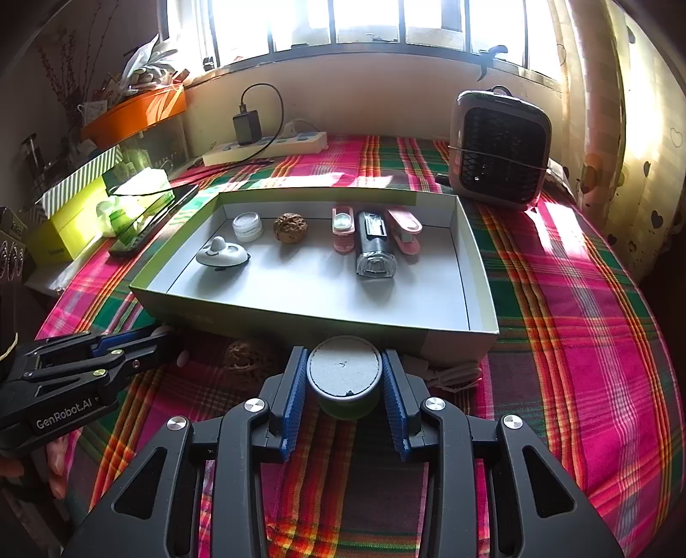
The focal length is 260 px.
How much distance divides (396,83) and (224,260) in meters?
0.487

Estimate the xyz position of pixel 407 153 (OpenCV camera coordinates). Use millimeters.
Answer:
(115, -230, 403)

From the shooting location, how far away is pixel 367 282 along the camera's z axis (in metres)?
0.189

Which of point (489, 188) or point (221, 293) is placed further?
point (489, 188)

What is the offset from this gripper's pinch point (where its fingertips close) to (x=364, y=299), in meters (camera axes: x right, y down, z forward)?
(0.015, -0.029, 0.048)

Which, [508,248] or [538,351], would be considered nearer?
[538,351]

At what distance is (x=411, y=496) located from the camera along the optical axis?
9.2 cm

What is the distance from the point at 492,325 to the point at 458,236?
0.107 m

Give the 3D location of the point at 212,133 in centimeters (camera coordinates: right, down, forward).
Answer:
(-31.5, -38.0, 51.4)

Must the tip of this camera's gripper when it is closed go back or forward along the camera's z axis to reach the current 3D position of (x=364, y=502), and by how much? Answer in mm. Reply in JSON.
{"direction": "back", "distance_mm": 37}

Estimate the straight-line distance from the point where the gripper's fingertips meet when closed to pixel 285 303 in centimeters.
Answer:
6.9

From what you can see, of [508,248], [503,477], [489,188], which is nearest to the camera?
[503,477]

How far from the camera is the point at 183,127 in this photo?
1.632 feet

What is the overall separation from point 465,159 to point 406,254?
0.469 ft

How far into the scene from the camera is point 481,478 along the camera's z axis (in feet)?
0.303

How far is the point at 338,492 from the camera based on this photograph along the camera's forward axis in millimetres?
97

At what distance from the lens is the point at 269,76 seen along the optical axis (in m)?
0.417

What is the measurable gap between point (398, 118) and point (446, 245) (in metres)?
0.403

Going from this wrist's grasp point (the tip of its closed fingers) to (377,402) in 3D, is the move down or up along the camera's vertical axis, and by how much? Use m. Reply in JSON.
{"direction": "down", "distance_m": 0.019}

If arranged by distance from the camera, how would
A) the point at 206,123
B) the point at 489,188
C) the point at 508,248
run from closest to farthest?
the point at 508,248 < the point at 489,188 < the point at 206,123

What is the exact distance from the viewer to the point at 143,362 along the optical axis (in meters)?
0.113

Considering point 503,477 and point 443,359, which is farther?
point 443,359

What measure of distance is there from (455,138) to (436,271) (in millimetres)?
166

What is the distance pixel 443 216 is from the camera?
0.728 ft

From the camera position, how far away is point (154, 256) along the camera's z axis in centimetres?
17.3

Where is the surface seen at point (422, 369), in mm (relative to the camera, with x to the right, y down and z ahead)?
(42, 42, 128)

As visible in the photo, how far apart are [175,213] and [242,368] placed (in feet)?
0.966
